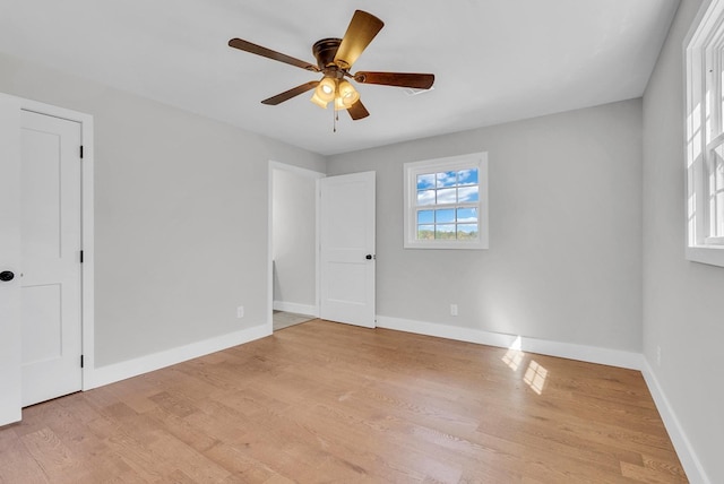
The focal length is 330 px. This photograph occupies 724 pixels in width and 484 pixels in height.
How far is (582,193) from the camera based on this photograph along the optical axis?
3270mm

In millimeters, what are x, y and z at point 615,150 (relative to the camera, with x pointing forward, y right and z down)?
(3115, 2384, -855)

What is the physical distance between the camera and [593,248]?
127 inches

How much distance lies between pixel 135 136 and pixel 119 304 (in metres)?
1.47

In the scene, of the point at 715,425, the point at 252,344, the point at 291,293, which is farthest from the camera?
the point at 291,293

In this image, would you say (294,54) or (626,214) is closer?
(294,54)

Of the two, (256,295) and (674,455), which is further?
(256,295)

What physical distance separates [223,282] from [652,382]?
155 inches

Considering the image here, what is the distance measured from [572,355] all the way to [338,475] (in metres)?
2.73

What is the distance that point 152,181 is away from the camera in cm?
304

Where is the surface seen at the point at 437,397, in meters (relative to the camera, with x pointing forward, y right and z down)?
(2.51, 0.57, 1.18)

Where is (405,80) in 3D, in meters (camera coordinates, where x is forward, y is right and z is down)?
(2.02, 0.27, -0.98)

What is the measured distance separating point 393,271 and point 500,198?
1.61 meters

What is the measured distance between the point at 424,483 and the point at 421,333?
2612mm

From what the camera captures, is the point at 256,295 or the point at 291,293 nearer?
the point at 256,295

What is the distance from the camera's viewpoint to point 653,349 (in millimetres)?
2562

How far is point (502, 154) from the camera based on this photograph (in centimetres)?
368

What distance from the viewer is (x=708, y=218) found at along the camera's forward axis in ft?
5.22

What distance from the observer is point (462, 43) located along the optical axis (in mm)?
2178

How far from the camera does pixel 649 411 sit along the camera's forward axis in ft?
7.52

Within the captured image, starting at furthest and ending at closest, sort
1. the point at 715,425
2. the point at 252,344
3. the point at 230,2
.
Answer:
the point at 252,344, the point at 230,2, the point at 715,425

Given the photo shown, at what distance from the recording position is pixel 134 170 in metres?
2.91

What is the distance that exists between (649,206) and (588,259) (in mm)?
731
